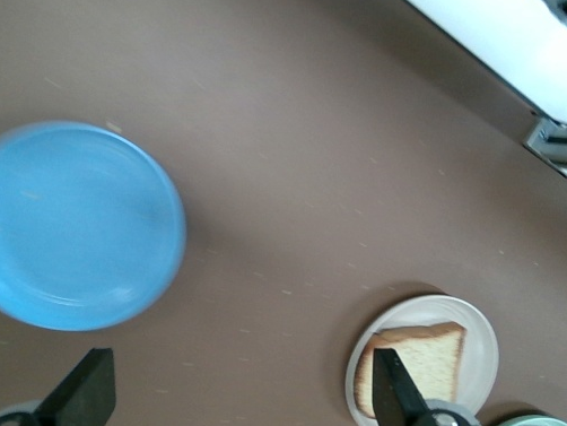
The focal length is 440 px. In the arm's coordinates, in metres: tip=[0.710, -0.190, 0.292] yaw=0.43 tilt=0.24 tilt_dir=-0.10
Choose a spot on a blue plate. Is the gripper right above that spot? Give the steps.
Blue plate: at (64, 227)
Going straight down, the gripper lands at: (200, 193)
Offset right in the picture ≈ -0.133 m
Offset up in the picture ≈ -0.024 m
Picture right, in the arm's axes = (cos(yaw), sin(yaw)) = (cos(0.43), sin(0.43)) = (0.909, 0.417)
Picture up, in the arm's axes = (-sin(yaw), cos(yaw)) = (-0.417, 0.909)
Move = offset right * picture right + offset up * picture up = -0.133 * (0.909, 0.417) + (-0.024) * (-0.417, 0.909) = (-0.111, -0.077) m
New position = tip + move = (0.710, -0.190) + (-0.111, -0.077) = (0.599, -0.267) m
Distance to move = sqrt((-0.111)^2 + (-0.077)^2) = 0.135 m
Lined up (within 0.02 m)? 0.135 >= 0.02, so no
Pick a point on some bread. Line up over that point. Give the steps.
Bread: at (421, 357)
Going straight down, the gripper lands at: (200, 193)
Offset right in the picture ≈ 0.260 m
Offset up in the picture ≈ -0.223 m
Picture right, in the arm's axes = (cos(yaw), sin(yaw)) = (cos(0.43), sin(0.43)) = (0.909, 0.417)
Picture up, in the arm's axes = (-sin(yaw), cos(yaw)) = (-0.417, 0.909)
Move = offset right * picture right + offset up * picture up = 0.260 * (0.909, 0.417) + (-0.223) * (-0.417, 0.909) = (0.329, -0.094) m
New position = tip + move = (0.710, -0.190) + (0.329, -0.094) = (1.039, -0.284) m
Distance to move = sqrt(0.329^2 + (-0.094)^2) = 0.342 m
Lined up before moving (within 0.02 m)? 0.342 >= 0.02, so no
